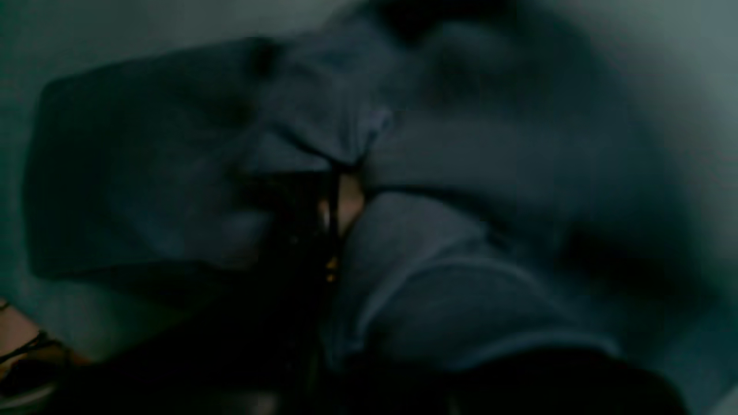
(1) Find the difference in distance from the camera, the point at (75, 52) versus the point at (252, 25). Write numbers in words.
Solution: thirty-nine millimetres
(2) The point at (8, 64): less than 200 millimetres from camera? (Y/N)
Solution: N
(3) What's the 3D distance the point at (75, 52) to the point at (8, 64)? Write numbers in words.
Solution: seventy-seven millimetres
